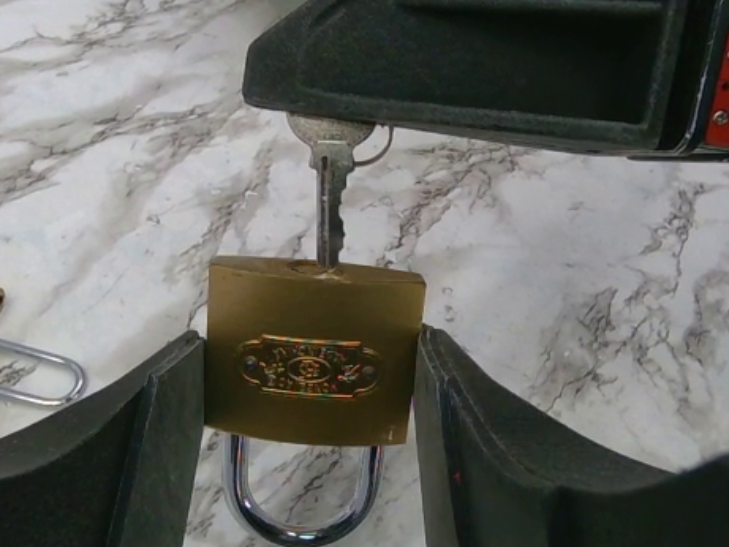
Now find how far the surface at (46, 456) is from the surface at (312, 490).
Around 7.7 inches, point to point.
Determine whether the surface at (128, 54) or the surface at (566, 56) is closer to the camera.
The surface at (566, 56), I think.
Please determine how far apart the surface at (71, 443) and the surface at (566, 56) are.
Roughly 4.3 inches.
